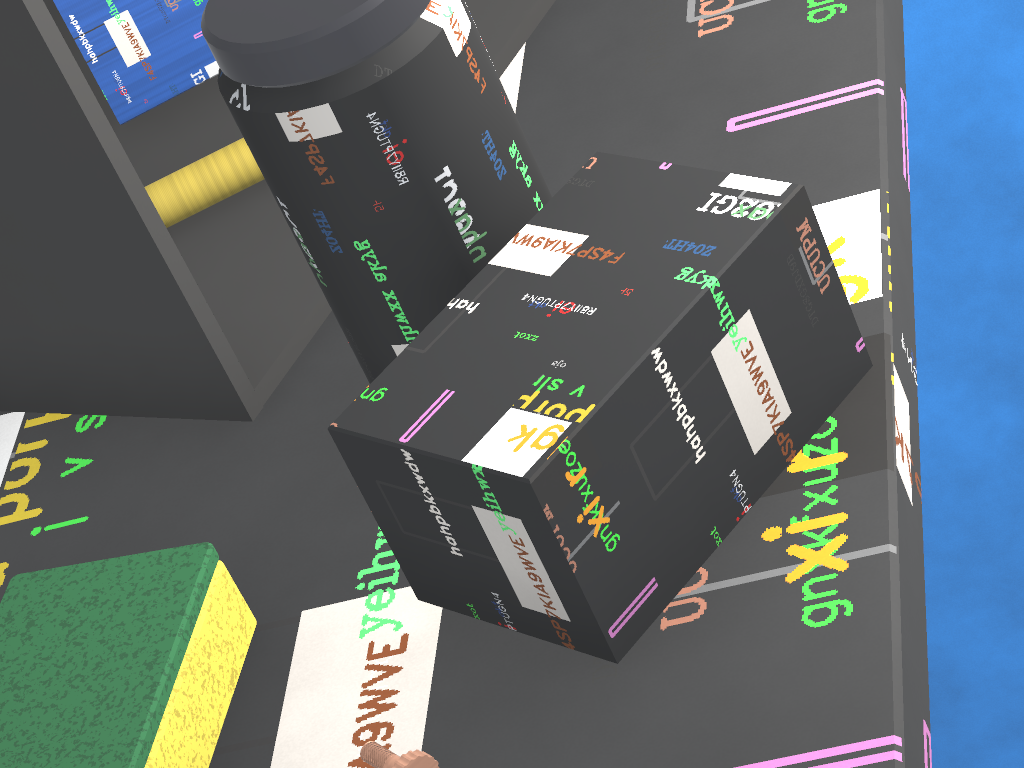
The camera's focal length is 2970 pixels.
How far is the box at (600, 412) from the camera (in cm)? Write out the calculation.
Actual size ≈ 15.5 cm
Opposite edges: (419, 599), (809, 200)
Apparent size = √((809 − 419)² + (599 − 200)²) = 558 px
Distance = focal length × actual size ÷ apparent size = 2970 × 15.5 ÷ 558 = 82.5 cm
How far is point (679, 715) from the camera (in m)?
0.759
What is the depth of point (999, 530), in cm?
165.0
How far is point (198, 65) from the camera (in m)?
1.105
